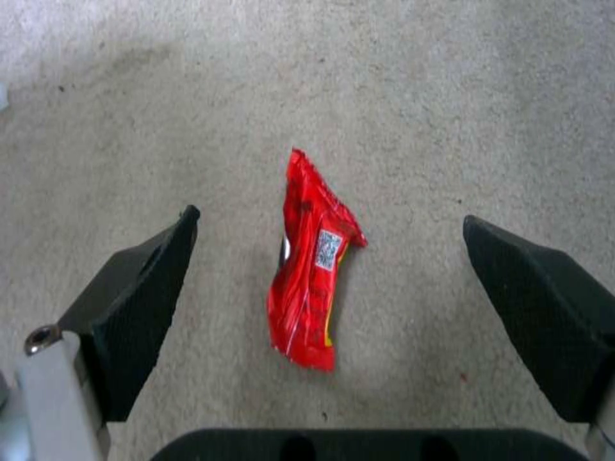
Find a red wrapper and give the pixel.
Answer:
(311, 272)

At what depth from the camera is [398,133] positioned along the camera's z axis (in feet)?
0.576

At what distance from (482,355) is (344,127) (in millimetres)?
111

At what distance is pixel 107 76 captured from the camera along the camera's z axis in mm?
209

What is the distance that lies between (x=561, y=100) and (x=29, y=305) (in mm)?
304

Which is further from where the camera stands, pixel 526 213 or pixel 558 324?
pixel 526 213

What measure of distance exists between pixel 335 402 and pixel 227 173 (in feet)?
0.354

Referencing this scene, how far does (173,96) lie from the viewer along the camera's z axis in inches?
7.81

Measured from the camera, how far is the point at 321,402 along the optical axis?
0.140 metres

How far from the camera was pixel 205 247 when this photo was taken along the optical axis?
0.167 meters

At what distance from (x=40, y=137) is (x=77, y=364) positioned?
0.196 m

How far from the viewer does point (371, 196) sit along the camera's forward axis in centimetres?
16.6

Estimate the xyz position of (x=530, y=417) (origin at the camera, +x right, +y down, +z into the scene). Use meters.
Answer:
(0.094, 0.057, 0.131)

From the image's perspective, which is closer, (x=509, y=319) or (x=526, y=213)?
(x=509, y=319)

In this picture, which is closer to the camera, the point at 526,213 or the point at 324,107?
the point at 526,213

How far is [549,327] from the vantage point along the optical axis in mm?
80

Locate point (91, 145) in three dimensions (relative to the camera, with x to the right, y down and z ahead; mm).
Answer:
(-135, -43, 194)

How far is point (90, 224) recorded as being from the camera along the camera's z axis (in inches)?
7.02
